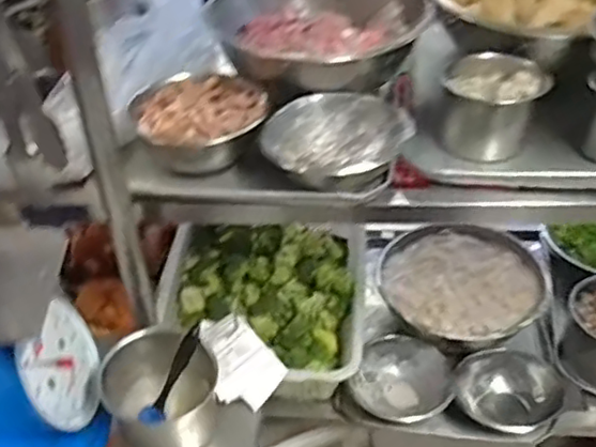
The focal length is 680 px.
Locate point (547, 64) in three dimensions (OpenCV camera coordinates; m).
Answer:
(0.299, -0.185, 0.897)

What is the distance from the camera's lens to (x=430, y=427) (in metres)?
1.042

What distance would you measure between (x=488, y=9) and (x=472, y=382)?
1.763 ft

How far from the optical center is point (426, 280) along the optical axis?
1.167 metres

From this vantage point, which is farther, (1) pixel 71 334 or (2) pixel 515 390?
(2) pixel 515 390

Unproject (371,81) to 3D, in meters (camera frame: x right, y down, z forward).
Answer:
(0.085, -0.164, 0.864)

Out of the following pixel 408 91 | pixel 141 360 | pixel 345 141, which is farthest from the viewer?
pixel 408 91

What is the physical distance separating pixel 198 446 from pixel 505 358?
0.531 m

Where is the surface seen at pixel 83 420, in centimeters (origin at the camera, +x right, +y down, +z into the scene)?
(-25.9, 23.8, 77.4)

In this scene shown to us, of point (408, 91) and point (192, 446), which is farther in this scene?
point (408, 91)

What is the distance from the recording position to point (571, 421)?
1.097 m

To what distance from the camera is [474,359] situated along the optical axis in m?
1.086

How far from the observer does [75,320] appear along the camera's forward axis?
814 millimetres

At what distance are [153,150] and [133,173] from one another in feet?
0.122

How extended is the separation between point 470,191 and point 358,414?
42.0 centimetres

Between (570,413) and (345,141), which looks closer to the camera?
(345,141)

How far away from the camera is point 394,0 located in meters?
0.964

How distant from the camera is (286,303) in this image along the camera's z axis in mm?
1190

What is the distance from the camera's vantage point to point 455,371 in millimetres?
1103

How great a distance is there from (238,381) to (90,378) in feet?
0.603

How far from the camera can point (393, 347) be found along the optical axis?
112.1 centimetres

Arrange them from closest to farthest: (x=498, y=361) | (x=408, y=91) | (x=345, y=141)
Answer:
(x=345, y=141), (x=408, y=91), (x=498, y=361)

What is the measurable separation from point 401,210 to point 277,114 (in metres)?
0.184
